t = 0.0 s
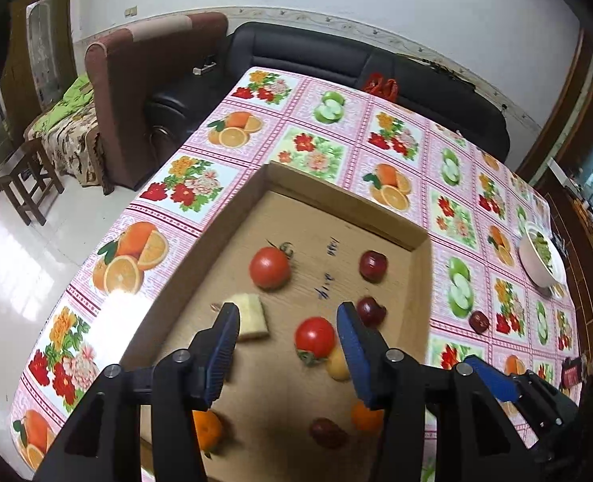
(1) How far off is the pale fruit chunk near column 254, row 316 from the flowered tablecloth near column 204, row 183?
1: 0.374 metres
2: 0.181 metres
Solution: 2
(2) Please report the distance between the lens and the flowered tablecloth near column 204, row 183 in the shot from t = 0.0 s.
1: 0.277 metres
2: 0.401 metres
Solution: 1
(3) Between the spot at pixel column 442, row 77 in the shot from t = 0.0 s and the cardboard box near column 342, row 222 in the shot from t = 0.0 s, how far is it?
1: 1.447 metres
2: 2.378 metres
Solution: 1
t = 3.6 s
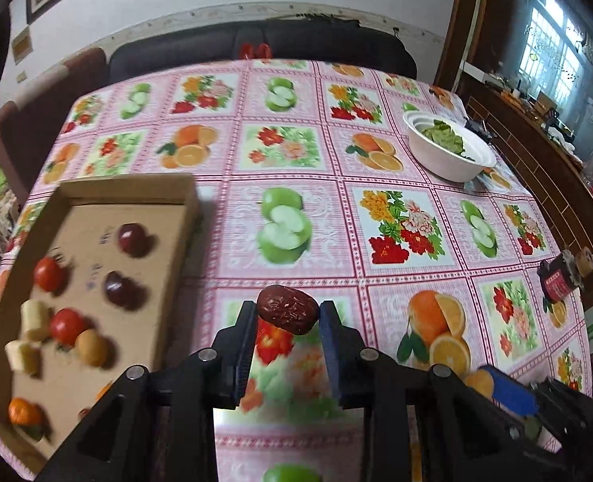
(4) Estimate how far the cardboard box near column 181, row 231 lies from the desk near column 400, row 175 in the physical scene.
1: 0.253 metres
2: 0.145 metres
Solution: 1
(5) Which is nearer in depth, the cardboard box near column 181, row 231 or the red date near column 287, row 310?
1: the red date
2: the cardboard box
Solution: 1
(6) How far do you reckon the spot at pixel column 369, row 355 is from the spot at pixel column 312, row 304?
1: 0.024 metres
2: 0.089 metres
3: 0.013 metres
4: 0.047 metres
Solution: 4
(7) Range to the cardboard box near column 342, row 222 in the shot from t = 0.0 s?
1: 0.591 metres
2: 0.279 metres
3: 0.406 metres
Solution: 2
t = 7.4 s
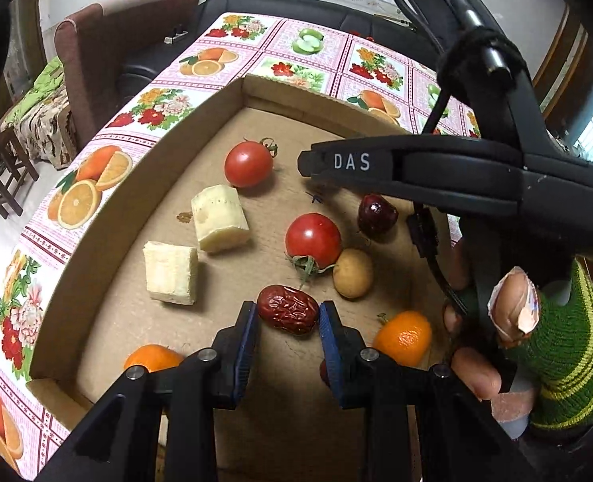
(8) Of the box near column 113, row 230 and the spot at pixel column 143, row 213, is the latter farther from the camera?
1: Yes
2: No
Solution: 1
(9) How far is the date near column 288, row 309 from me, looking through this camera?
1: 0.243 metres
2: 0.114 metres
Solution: 2
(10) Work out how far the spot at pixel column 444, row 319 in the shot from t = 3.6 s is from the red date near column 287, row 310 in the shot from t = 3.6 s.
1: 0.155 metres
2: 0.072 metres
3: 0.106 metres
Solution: 1
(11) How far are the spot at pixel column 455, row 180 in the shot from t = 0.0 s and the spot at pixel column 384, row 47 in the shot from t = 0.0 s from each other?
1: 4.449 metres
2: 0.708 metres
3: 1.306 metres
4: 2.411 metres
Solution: 3
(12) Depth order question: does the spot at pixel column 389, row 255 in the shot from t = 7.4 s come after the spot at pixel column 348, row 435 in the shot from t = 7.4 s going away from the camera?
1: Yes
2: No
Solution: 1
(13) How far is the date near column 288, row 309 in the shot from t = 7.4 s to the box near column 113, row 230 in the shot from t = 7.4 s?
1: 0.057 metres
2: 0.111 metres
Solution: 2
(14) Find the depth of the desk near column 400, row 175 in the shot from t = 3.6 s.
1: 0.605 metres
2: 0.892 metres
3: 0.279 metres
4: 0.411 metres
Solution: 3
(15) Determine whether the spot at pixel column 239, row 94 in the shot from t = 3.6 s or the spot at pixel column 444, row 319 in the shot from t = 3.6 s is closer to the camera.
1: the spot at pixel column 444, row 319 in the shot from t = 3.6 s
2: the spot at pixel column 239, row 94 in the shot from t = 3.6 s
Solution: 1
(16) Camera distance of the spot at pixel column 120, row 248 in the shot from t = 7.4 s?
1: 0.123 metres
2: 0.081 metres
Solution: 1
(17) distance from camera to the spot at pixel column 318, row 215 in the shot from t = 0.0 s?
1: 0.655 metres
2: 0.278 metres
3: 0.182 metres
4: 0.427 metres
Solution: 2
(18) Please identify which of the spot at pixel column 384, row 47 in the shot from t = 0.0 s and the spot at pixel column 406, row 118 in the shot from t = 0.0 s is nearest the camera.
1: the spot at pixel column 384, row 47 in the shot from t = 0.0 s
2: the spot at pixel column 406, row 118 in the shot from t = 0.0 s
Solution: 2
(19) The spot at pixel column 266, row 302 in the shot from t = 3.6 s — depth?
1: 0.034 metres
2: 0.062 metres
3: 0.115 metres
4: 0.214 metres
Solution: 3
